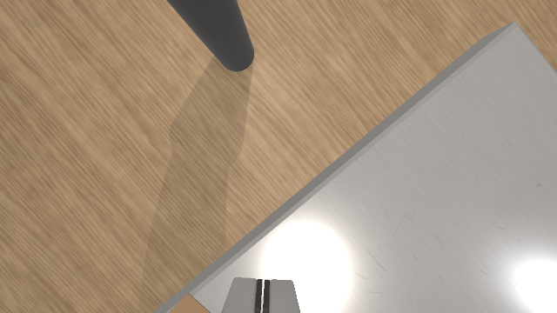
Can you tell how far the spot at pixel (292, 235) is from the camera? That's 15.5 cm.
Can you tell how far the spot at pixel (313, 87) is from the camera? That's 82.2 cm.
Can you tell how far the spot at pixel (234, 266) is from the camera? That's 15.6 cm.
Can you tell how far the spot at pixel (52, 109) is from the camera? That's 83.8 cm.
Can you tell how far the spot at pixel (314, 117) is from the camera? That's 82.7 cm.
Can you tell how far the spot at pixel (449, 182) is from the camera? That's 15.2 cm.
